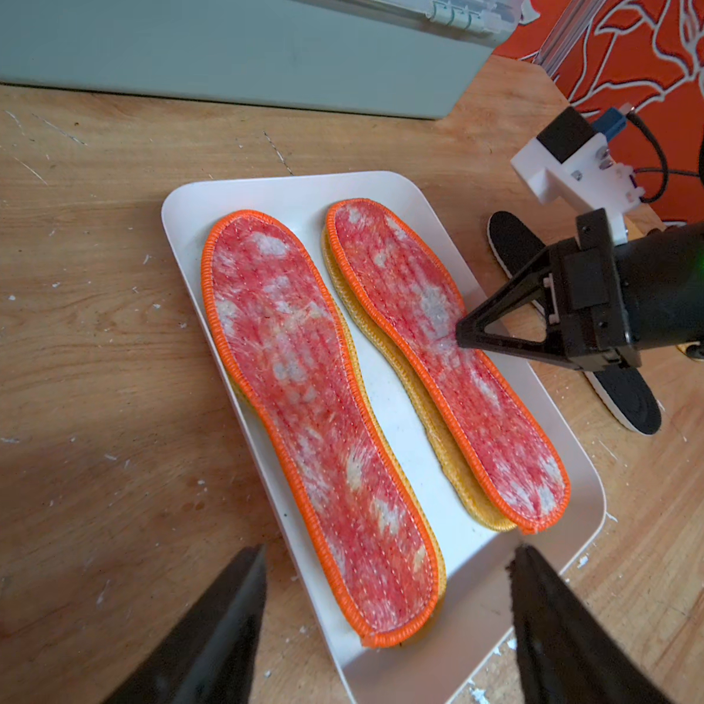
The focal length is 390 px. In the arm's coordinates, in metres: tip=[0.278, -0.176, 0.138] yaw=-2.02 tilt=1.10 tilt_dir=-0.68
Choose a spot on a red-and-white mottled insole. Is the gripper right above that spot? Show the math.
Red-and-white mottled insole: at (402, 284)
Going straight down, the gripper lands at: (281, 590)
Error right in the picture ≈ 0.054 m
Error up in the picture ≈ 0.171 m
Picture right, in the arm's axes = (cos(yaw), sin(yaw)) = (cos(-2.02), sin(-2.02)) = (-0.434, -0.901)
Picture up, in the arm's axes = (-sin(yaw), cos(yaw)) = (0.901, -0.434)
Move = error right × picture right + error up × picture up = 0.054 × (-0.434, -0.901) + 0.171 × (0.901, -0.434) = (0.131, -0.123) m
Goal = tip + move = (0.278, -0.176) + (0.131, -0.123) = (0.409, -0.299) m
Length of the move = √(0.131² + (-0.123)²) = 0.180 m
Lined up (within 0.02 m)? 0.180 ≥ 0.02, so no
